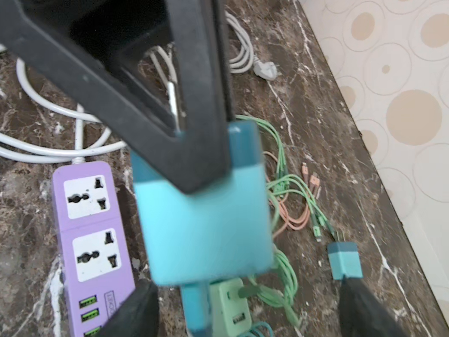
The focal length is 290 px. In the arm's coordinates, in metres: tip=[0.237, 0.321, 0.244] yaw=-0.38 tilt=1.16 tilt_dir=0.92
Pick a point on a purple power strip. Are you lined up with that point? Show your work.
Purple power strip: at (92, 231)
Where the gripper would land if lowered vertically: (111, 330)
Error right in the image ~ -0.038 m
Error up in the image ~ 0.066 m
Image right, in the arm's axes = (cos(yaw), sin(yaw)) = (cos(-0.38), sin(-0.38)) = (0.929, -0.371)
Image up, in the arm's axes = (-sin(yaw), cos(yaw)) = (0.371, 0.929)
Move = error right * image right + error up * image up = -0.038 * (0.929, -0.371) + 0.066 * (0.371, 0.929) = (-0.011, 0.075) m
New position = tip + move = (0.237, 0.321) + (-0.011, 0.075) = (0.226, 0.396) m
Length of the move = sqrt((-0.011)**2 + 0.075**2) = 0.076 m
Lined up (within 0.02 m)? 0.076 >= 0.02, so no
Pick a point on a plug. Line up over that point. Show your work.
Plug: at (203, 227)
Where the gripper would land if lowered vertically: (111, 330)
Error right in the image ~ -0.021 m (measured parallel to the ground, though from here the point appears right of the landing spot)
Error up in the image ~ 0.014 m
Image right, in the arm's axes = (cos(yaw), sin(yaw)) = (cos(-0.38), sin(-0.38)) = (0.929, -0.371)
Image up, in the arm's axes = (-sin(yaw), cos(yaw)) = (0.371, 0.929)
Move = error right * image right + error up * image up = -0.021 * (0.929, -0.371) + 0.014 * (0.371, 0.929) = (-0.014, 0.021) m
New position = tip + move = (0.237, 0.321) + (-0.014, 0.021) = (0.223, 0.342) m
Length of the move = sqrt((-0.014)**2 + 0.021**2) = 0.025 m
Lined up already (within 0.02 m)? 0.025 >= 0.02, so no
